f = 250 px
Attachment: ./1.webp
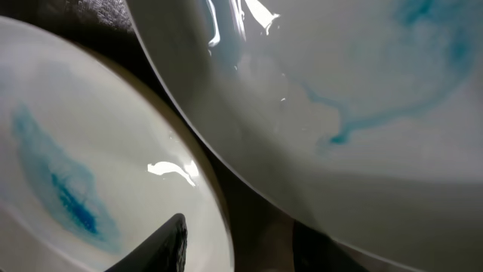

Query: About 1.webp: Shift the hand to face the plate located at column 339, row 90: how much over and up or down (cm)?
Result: That's 3.5 cm to the right and 5.0 cm up.
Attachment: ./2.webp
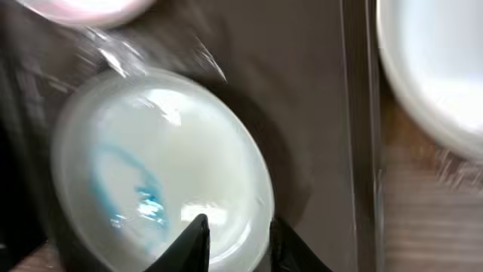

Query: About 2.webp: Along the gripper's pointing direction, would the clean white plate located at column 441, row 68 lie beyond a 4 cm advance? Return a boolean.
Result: true
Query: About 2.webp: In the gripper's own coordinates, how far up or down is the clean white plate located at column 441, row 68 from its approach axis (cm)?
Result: Nudge it 5.1 cm up.
